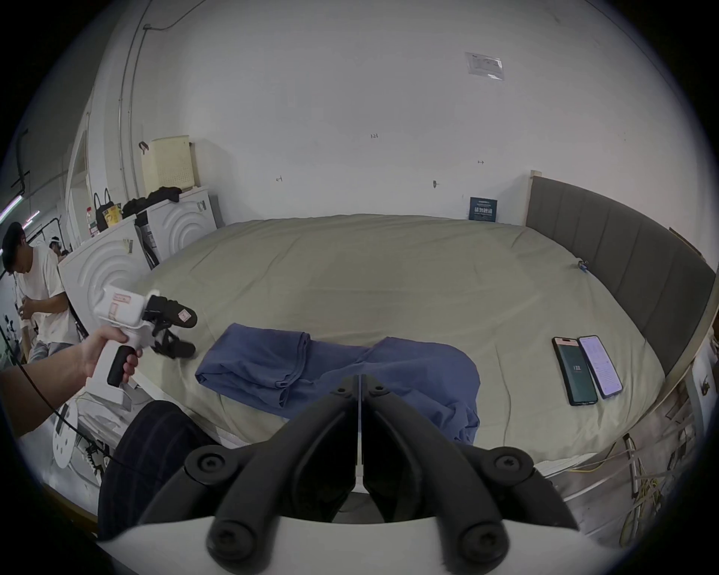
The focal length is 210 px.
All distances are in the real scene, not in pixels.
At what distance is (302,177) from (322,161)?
17.0 centimetres

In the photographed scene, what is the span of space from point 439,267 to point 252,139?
1440 mm

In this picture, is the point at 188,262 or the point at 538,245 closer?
the point at 538,245

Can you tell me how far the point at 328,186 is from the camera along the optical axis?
1203 millimetres

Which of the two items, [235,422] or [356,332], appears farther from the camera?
[356,332]

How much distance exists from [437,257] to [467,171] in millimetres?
767

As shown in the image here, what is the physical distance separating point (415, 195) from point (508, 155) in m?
0.635

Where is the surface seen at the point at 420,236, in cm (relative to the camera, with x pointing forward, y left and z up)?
(79.9, -23.8, 20.1)

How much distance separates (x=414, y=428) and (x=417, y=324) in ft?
1.170

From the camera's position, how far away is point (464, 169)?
0.989 metres

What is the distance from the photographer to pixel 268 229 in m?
1.057

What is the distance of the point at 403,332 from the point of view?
39.0 cm

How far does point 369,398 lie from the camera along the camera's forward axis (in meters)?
0.082

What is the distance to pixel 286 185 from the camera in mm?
1241

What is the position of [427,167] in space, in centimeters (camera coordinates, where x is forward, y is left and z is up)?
(103.5, -38.1, 67.4)

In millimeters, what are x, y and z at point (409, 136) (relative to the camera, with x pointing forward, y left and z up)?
(961, -273, 833)

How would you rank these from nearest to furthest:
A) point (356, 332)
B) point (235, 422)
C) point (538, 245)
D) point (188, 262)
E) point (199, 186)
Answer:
point (235, 422)
point (356, 332)
point (538, 245)
point (188, 262)
point (199, 186)

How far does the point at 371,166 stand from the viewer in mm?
1093

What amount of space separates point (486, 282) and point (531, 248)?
15.02 inches

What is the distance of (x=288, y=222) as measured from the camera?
113.8cm

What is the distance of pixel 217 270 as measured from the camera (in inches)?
26.59

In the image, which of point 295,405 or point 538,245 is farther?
point 538,245

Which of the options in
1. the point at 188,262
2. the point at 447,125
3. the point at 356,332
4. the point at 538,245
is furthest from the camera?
the point at 447,125
